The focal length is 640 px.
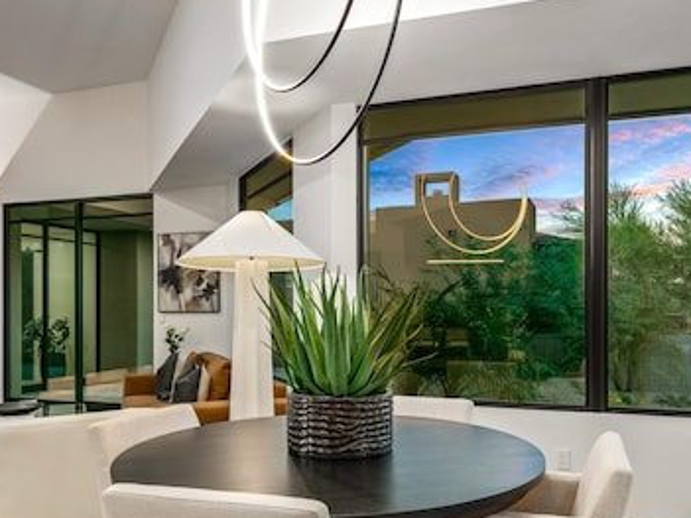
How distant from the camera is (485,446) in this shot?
6.62 ft

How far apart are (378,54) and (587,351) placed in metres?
1.99

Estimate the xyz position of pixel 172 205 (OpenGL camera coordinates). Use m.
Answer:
(-1.74, 0.52, -6.61)

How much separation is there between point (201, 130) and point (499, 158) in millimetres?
2075

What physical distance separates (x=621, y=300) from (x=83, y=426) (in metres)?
2.93

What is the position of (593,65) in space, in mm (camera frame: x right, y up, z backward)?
(1332, 1022, -3547)

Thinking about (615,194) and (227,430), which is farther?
(615,194)

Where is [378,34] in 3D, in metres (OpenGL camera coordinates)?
(0.16, 1.05, -3.17)

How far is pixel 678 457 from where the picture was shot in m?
3.33

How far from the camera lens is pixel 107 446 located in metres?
2.17

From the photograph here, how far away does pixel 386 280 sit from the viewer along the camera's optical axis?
13.7ft

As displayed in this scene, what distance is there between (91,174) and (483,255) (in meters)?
4.62

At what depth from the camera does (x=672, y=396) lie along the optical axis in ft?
11.4

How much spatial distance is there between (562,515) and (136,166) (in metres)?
5.68

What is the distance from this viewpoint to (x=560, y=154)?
3826 mm

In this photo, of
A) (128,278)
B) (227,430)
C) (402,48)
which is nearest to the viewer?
(227,430)

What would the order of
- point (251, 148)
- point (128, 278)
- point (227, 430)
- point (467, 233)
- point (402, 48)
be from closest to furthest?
point (227, 430) < point (402, 48) < point (467, 233) < point (251, 148) < point (128, 278)

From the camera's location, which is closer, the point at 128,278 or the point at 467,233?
the point at 467,233

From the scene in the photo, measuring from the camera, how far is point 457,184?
160 inches

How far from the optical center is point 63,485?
2994 millimetres

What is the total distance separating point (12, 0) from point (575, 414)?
16.0 feet

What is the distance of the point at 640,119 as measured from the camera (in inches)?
143

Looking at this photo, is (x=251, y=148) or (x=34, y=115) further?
(x=34, y=115)
